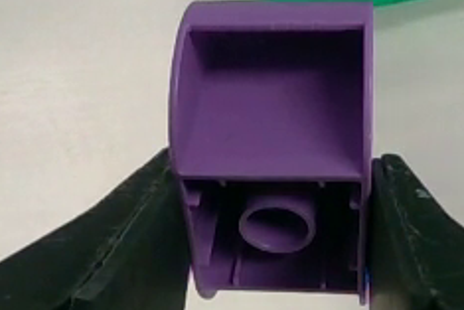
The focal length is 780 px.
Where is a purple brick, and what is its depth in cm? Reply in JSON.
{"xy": [267, 77], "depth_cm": 13.2}
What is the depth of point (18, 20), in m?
0.38
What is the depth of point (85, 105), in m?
0.40
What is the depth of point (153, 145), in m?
0.43
